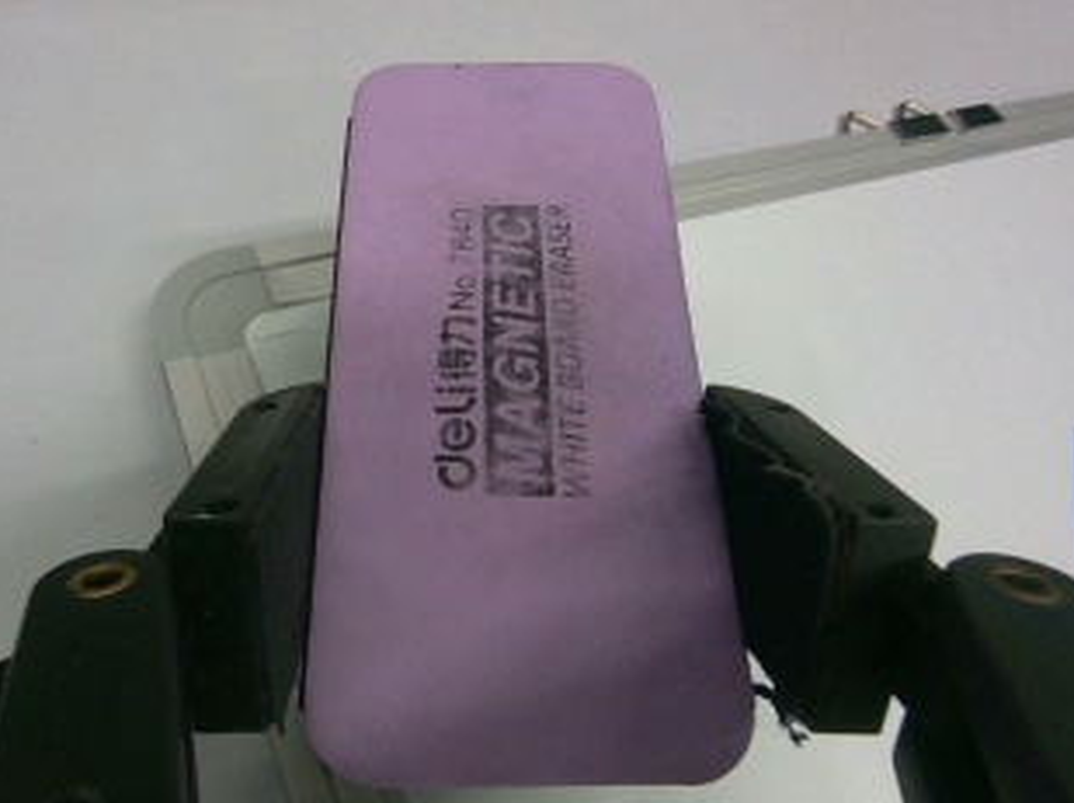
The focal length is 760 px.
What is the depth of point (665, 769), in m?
0.080
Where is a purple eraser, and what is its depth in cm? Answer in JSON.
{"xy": [530, 662], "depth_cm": 8.3}
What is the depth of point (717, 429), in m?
0.092
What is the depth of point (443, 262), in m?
0.099
